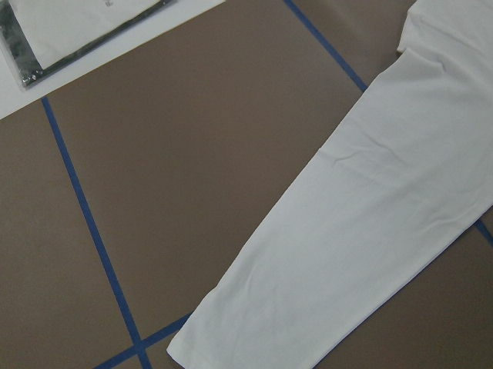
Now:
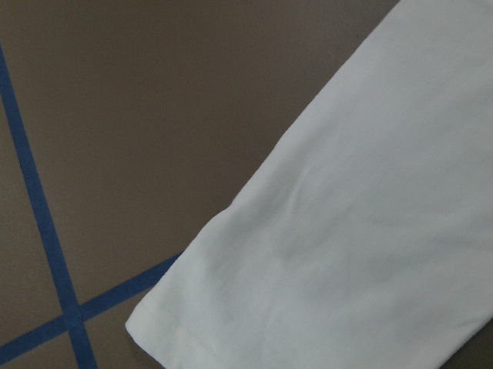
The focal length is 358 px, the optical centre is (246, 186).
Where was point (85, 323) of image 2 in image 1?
[145, 349]
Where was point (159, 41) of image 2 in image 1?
[175, 188]
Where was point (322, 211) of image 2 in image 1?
[262, 289]
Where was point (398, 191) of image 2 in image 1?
[300, 278]
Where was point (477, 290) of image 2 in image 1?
[334, 328]
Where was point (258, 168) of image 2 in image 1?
[230, 266]
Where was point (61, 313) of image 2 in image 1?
[132, 344]
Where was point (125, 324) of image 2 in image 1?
[166, 349]
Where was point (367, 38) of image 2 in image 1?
[288, 189]
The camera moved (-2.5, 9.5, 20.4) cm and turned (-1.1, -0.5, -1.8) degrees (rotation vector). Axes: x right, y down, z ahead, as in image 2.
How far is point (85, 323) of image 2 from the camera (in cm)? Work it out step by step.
Match in image 1: (145, 349)
Lens distortion: small
Without the rotation = (145, 349) rotated by (1.1, 0.5, 1.8) degrees = (144, 337)
Parallax in x = 144 − 85 = 59 px
Pixels from centre = 144 − 246 = -102 px
Depth = (focal length × move right − pixels from centre × move ahead) / parallax = (358 × (-2.5) − (-102) × 20.4) / 59 = (-895 − (-2080.8)) / 59 = 1185.8 / 59 = 20.1 cm
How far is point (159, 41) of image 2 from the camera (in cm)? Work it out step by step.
Match in image 1: (175, 188)
Lens distortion: small
Without the rotation = (175, 188) rotated by (1.1, 0.5, 1.8) degrees = (178, 179)
Parallax in y = 179 − 41 = 138 px
Pixels from centre = 179 − 186 = -7 px
Depth = (focal length × move down − pixels from centre × move ahead) / parallax = (358 × 9.5 − (-7) × 20.4) / 138 = (3401 − (-142.8)) / 138 = 3543.8 / 138 = 25.7 cm
